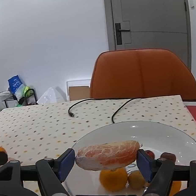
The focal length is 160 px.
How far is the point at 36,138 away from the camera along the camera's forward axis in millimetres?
361

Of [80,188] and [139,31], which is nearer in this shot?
[80,188]

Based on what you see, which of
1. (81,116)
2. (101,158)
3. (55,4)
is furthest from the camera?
(55,4)

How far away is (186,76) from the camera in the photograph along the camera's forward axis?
62.2 cm

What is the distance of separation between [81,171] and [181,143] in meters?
0.172

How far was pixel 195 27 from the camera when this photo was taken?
1.239 metres

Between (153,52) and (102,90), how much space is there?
0.321 metres

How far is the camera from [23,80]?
6.511 ft

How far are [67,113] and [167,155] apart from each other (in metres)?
0.331

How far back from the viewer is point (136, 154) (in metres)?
0.122

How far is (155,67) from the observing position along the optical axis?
66.6cm

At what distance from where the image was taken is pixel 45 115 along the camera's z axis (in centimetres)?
48.6

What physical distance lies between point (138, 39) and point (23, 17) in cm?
145.1

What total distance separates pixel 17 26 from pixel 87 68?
115.0 centimetres

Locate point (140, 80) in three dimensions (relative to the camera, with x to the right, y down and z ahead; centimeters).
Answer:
(18.7, -7.8, 67.5)

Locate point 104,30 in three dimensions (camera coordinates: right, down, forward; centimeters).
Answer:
(6.3, -73.7, 159.6)

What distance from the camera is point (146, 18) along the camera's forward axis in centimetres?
145.4

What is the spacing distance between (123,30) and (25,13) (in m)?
1.268

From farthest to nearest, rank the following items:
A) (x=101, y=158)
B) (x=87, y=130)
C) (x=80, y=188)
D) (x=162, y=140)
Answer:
1. (x=87, y=130)
2. (x=162, y=140)
3. (x=80, y=188)
4. (x=101, y=158)

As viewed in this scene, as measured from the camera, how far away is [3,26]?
1767 mm

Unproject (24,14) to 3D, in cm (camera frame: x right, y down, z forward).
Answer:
(-94.8, -109.4, 167.1)

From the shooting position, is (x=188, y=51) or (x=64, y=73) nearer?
(x=188, y=51)

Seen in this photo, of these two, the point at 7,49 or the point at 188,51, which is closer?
the point at 188,51
